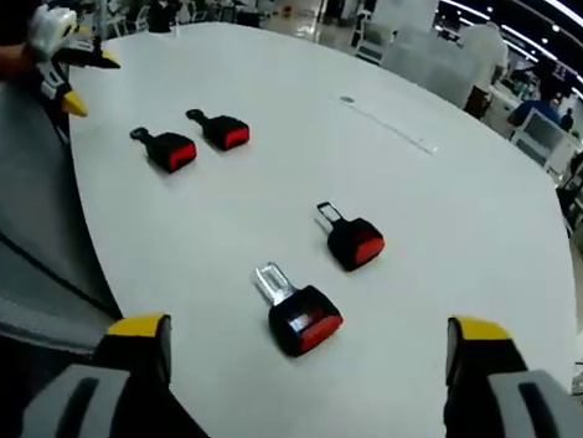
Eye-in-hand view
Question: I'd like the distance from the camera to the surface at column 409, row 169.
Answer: I'd say 420 mm.

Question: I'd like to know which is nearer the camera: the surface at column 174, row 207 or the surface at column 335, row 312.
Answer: The surface at column 335, row 312.

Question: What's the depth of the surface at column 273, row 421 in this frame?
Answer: It's 158 mm away.

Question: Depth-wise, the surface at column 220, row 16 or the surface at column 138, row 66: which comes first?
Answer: That's the surface at column 138, row 66.

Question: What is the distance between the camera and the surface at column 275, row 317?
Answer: Depth: 199 mm.

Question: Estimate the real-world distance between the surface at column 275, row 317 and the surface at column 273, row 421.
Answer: roughly 88 mm

